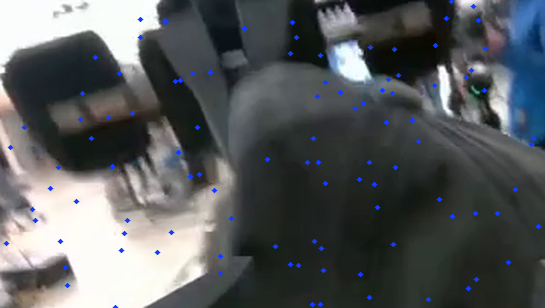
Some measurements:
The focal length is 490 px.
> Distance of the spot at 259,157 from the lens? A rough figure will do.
About 15 centimeters.
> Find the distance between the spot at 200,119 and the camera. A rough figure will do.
About 23 centimeters.
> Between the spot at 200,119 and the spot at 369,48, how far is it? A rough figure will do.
About 8 centimeters.
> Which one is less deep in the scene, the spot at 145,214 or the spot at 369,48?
The spot at 369,48.
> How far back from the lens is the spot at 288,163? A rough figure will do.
About 15 centimeters.
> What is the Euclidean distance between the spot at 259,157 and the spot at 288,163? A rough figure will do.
About 1 centimeter.
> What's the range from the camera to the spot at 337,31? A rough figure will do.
About 23 centimeters.
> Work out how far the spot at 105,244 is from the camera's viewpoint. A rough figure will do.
About 476 centimeters.
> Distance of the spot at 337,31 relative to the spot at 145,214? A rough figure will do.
About 543 centimeters.
